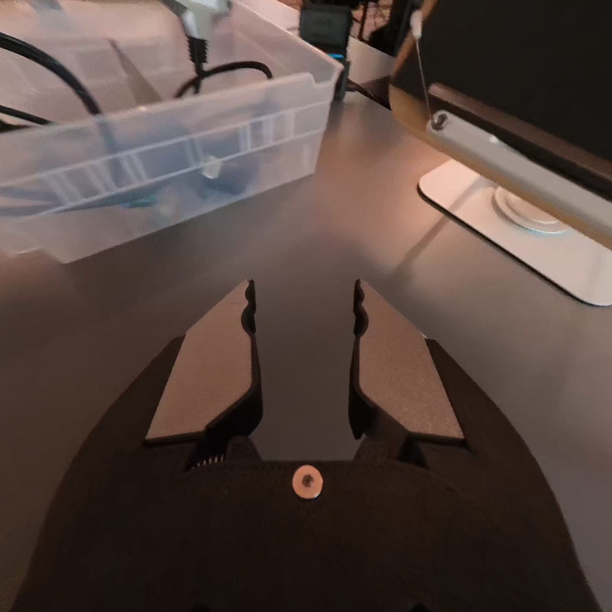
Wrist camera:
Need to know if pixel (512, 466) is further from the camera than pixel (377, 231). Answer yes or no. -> no
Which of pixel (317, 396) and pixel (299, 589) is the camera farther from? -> pixel (317, 396)
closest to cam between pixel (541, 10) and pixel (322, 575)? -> pixel (322, 575)
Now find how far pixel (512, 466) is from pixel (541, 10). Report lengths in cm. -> 27.3 centimetres
